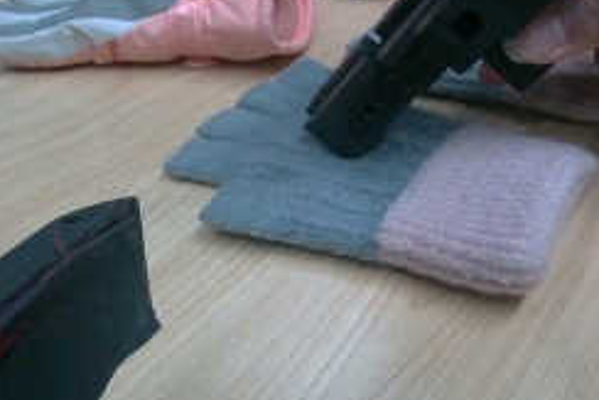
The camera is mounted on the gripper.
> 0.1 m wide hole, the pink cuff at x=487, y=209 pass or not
yes
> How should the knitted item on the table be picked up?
Pinch a fold of the soft knit and lift gently so that it doesn't snag or stretch.
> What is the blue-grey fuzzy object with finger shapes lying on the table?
It is a knitted glove.
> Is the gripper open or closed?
It looks open, with the dark parts at the lower left and the top well apart.
